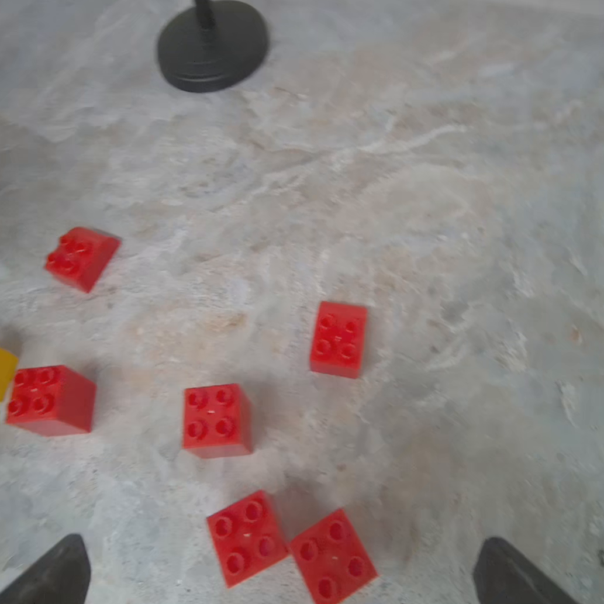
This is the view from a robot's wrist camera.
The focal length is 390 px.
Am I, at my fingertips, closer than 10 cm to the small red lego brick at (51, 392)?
no
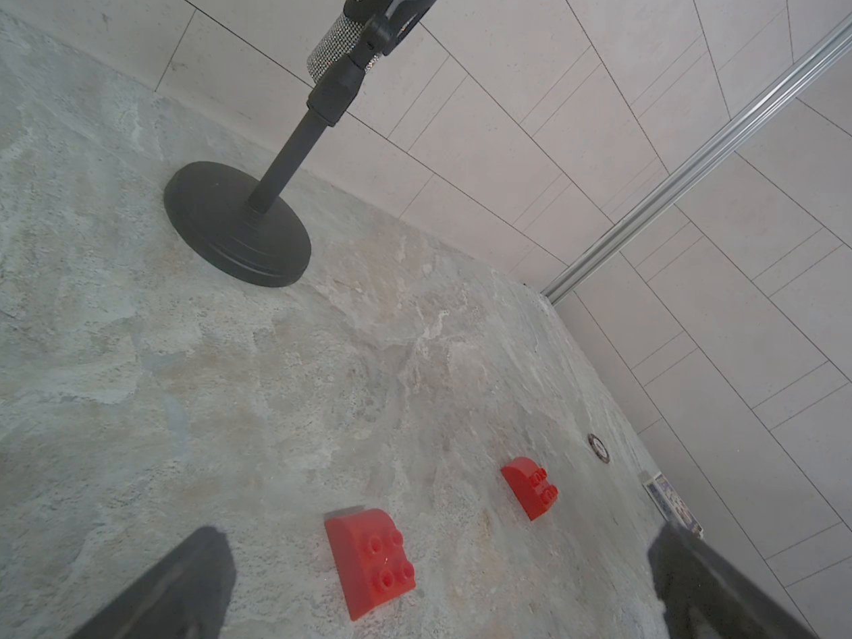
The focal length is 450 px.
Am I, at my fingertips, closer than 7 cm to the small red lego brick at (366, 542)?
no
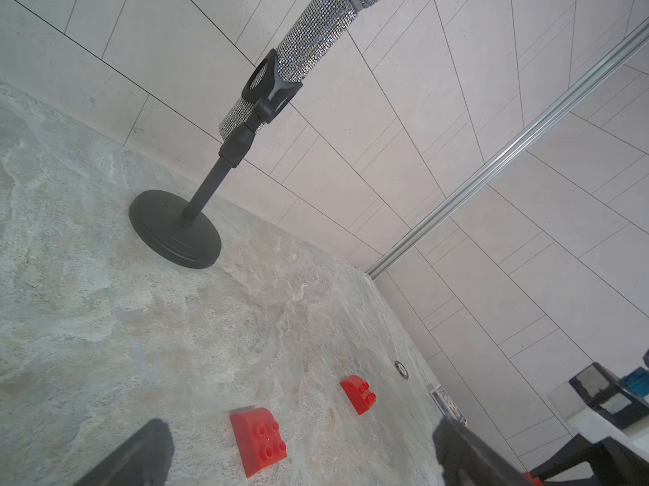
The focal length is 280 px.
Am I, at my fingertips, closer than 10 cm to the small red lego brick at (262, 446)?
no
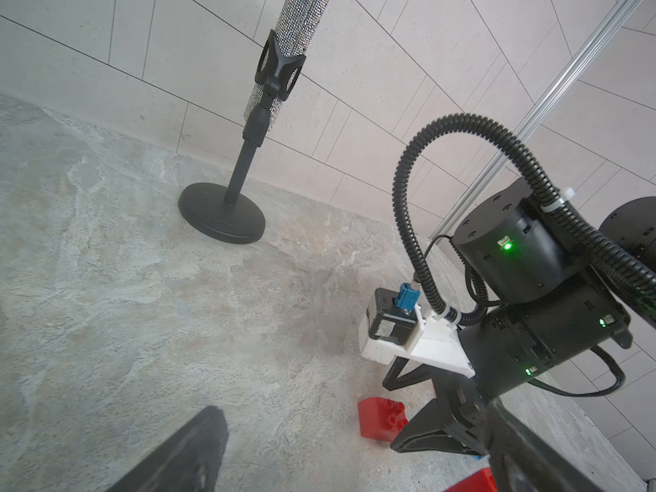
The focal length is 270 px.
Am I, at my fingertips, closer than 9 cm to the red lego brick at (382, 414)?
no
